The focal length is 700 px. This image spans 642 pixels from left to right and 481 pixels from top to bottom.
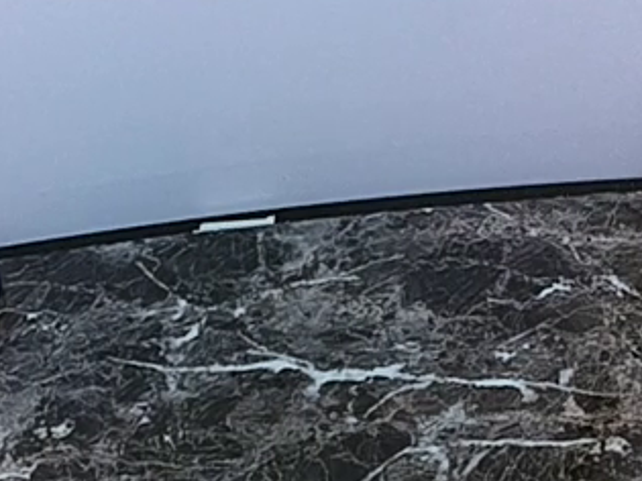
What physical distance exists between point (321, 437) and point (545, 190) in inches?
10.81

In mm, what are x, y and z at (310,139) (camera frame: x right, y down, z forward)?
(-7, -77, 529)

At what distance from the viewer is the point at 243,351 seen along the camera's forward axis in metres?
0.45

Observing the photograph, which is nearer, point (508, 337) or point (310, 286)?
point (508, 337)

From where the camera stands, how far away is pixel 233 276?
0.50m

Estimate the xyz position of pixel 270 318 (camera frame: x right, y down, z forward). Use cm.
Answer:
(-3.4, 5.3, 47.0)

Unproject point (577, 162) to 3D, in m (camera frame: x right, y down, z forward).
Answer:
(0.214, -0.069, 0.558)

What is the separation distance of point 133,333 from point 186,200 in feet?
0.44

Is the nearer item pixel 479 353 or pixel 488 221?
pixel 479 353

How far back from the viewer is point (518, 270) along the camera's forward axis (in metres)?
0.48

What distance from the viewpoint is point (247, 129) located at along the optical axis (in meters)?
0.52

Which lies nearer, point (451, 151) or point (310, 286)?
point (310, 286)

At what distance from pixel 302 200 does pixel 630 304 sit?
26.8 centimetres

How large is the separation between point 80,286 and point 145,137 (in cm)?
12.3

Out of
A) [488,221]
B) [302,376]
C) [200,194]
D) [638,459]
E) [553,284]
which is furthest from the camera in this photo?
[200,194]

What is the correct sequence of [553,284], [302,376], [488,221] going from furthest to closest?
[488,221]
[553,284]
[302,376]

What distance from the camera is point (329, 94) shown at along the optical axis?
1.648ft

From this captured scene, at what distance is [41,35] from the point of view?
44.6cm

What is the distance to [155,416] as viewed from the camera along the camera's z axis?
16.56 inches

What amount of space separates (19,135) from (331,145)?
9.45 inches

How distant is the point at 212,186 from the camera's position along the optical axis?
1.812ft

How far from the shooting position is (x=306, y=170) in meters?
0.55

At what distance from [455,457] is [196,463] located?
153mm
